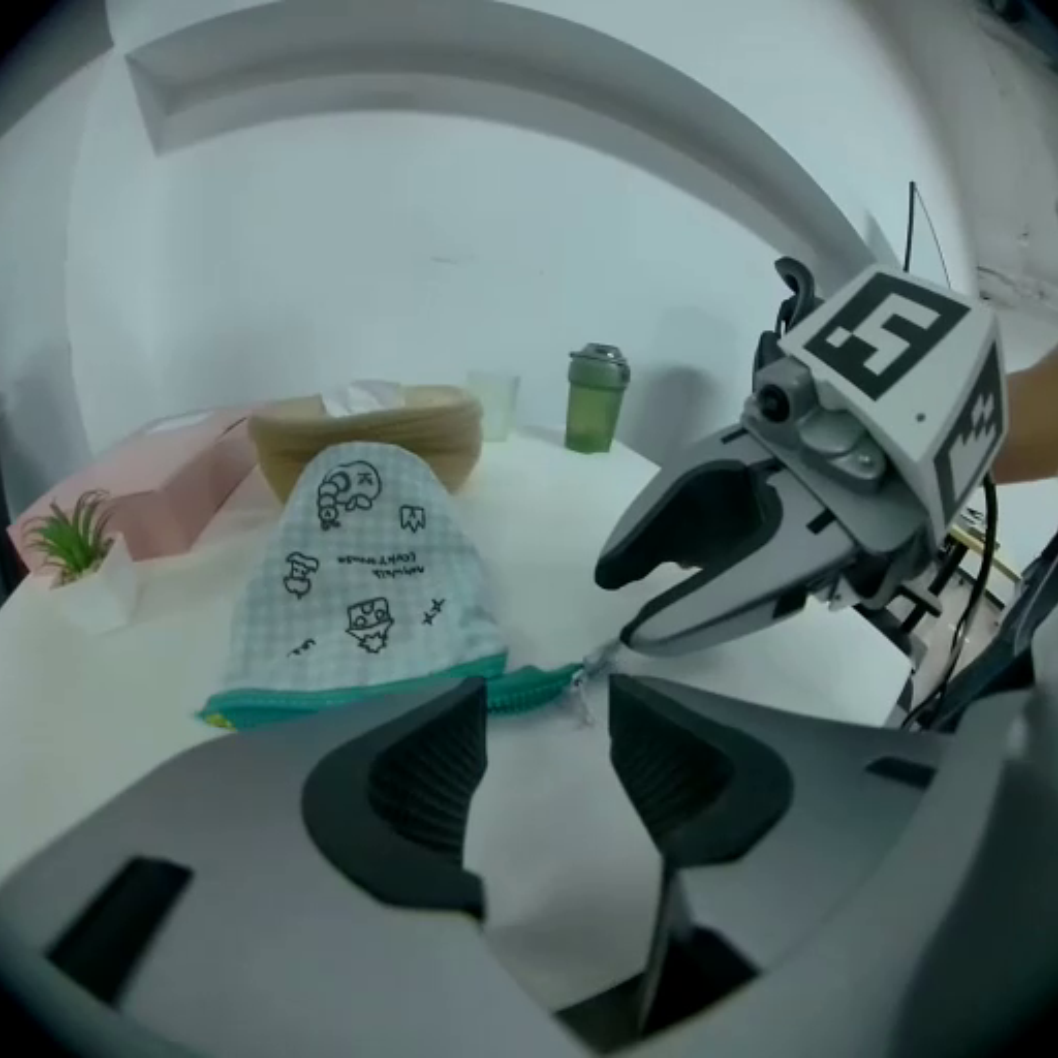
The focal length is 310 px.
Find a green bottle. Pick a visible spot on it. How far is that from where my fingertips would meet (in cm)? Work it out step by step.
Where the fingertips would meet: pixel (566, 667), depth: about 11.0 cm
Green bottle: pixel (598, 372), depth: about 38.6 cm
Ahead = object depth - fingertip depth = 38.6 - 11.0 = 27.6 cm
Right of the fingertips: about 6.2 cm
Down from the fingertips: about -25.5 cm
Distance = sqrt(ahead^2 + right^2 + down^2) = sqrt(27.6^2 + 6.2^2 + (-25.5)^2) = 38.1 cm
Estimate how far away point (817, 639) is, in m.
0.175
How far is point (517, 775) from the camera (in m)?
0.102
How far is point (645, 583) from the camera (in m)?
0.215
